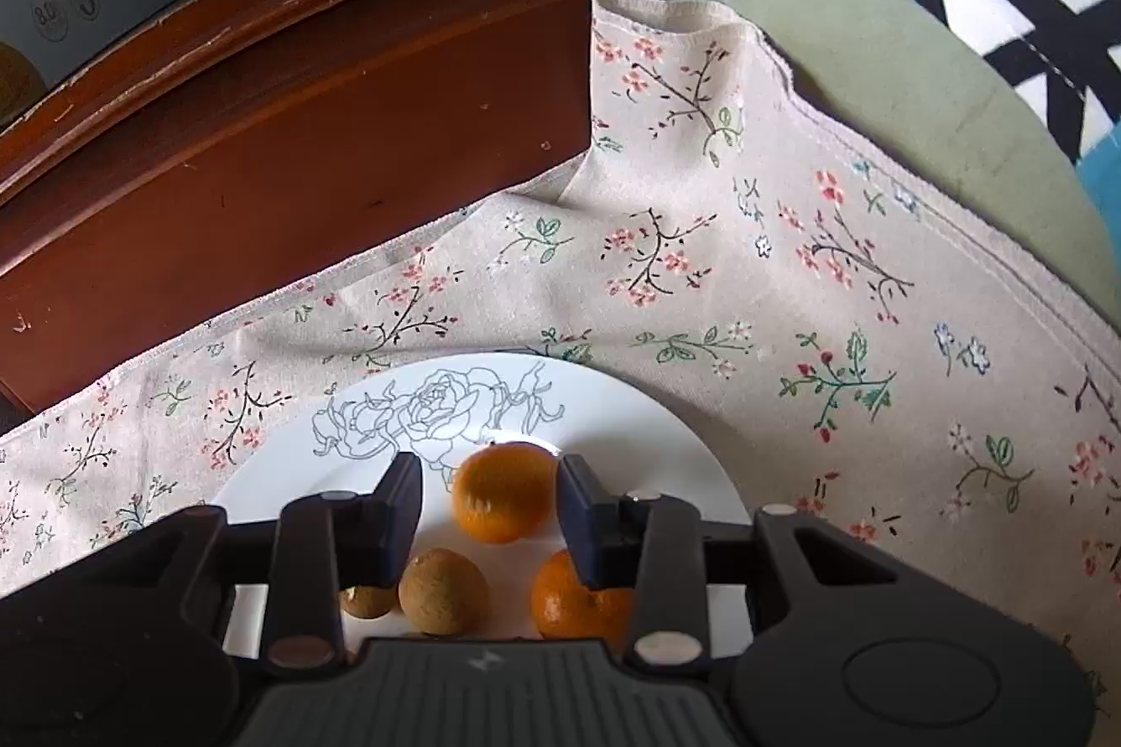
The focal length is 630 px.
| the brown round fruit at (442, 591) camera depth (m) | 0.162 |
